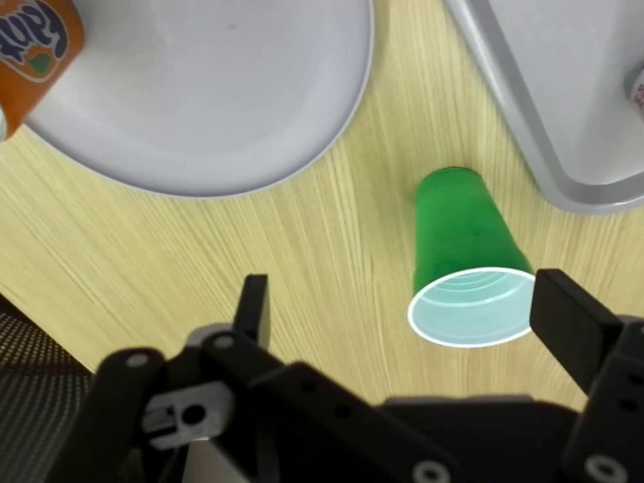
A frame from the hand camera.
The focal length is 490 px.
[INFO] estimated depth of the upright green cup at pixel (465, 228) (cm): 33.4
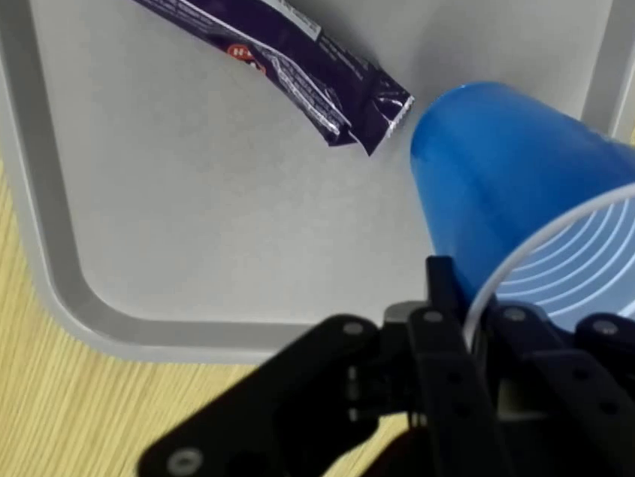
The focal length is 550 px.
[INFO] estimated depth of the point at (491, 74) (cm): 26.4
